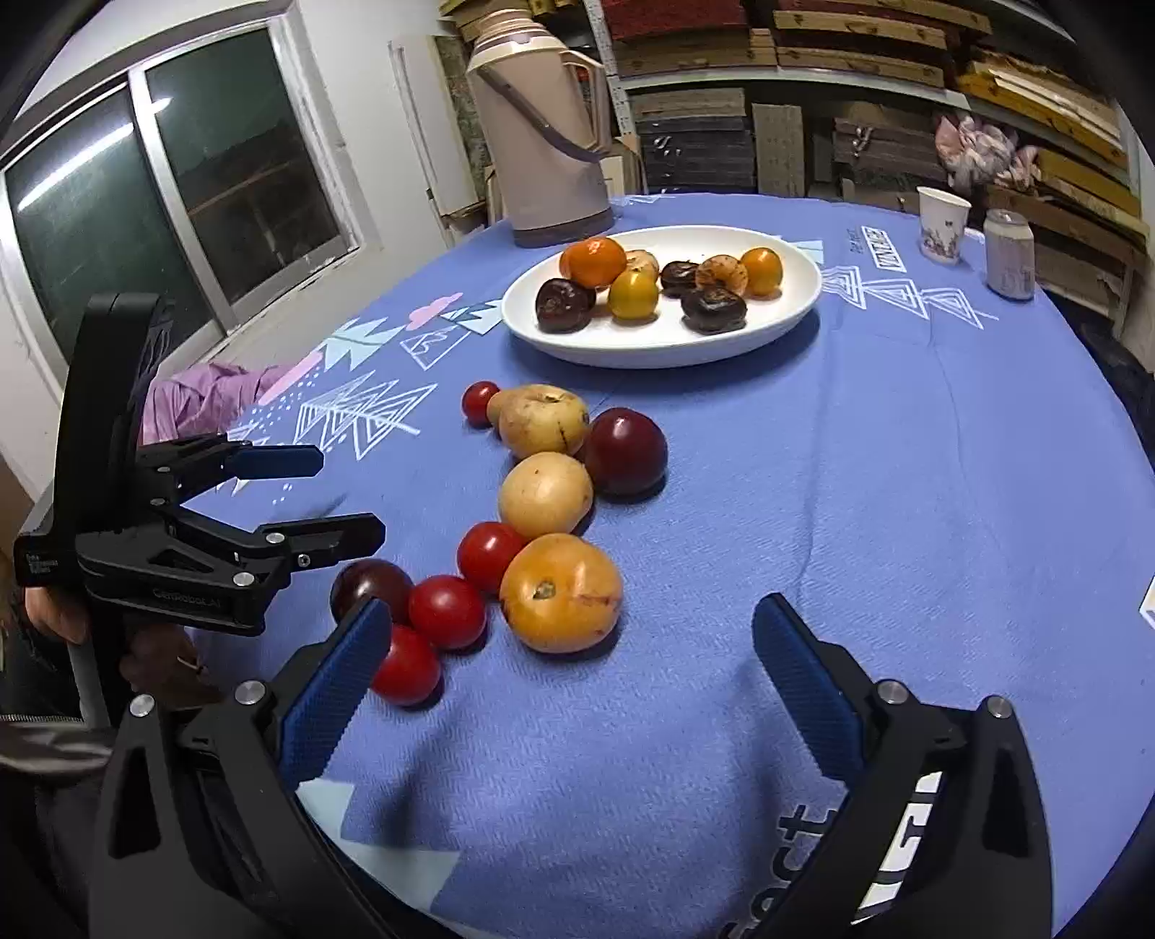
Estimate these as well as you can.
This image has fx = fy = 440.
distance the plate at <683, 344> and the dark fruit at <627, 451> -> 82 mm.
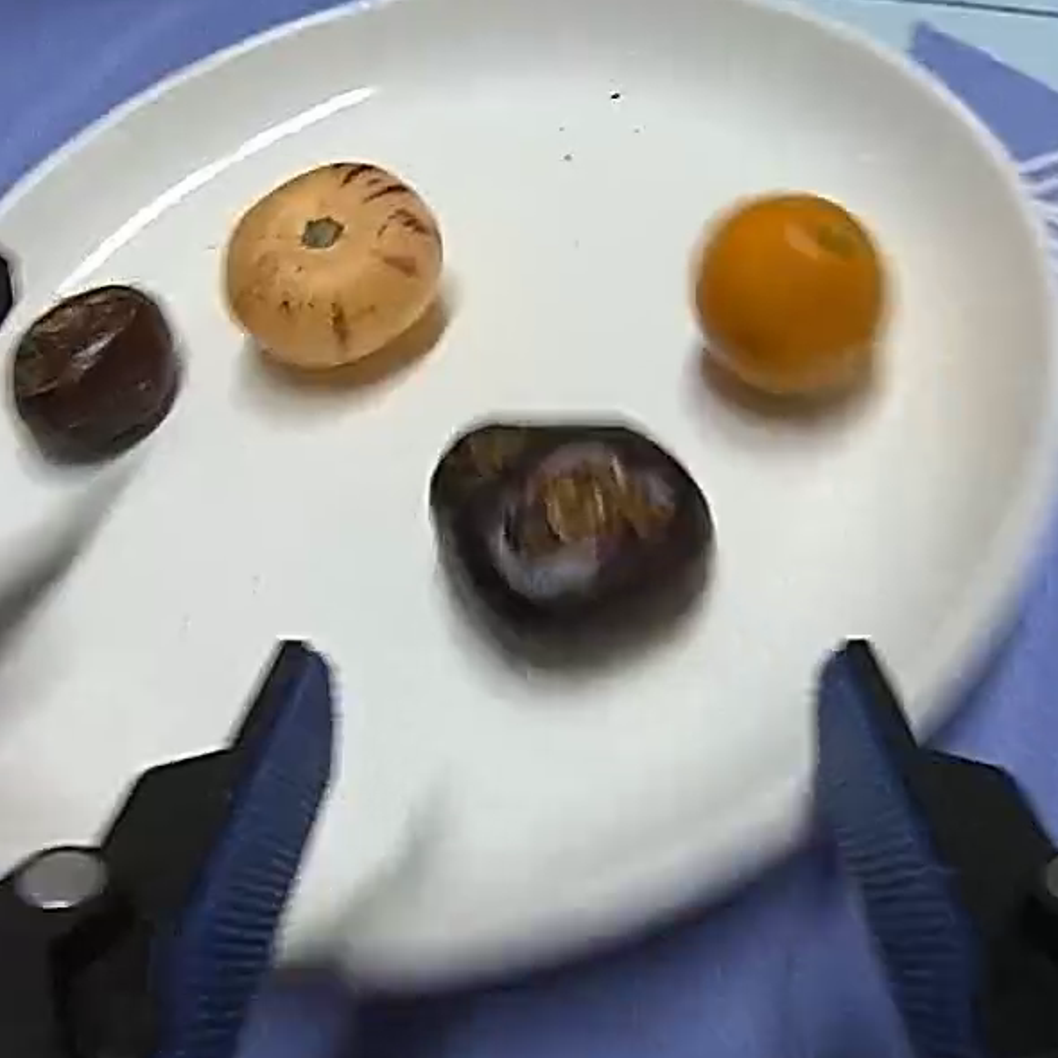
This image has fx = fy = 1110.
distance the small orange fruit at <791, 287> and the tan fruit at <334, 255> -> 92 mm.
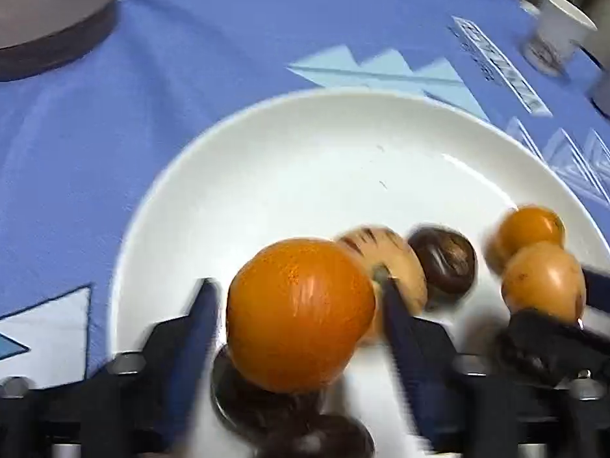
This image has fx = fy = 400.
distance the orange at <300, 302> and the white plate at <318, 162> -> 131 mm.
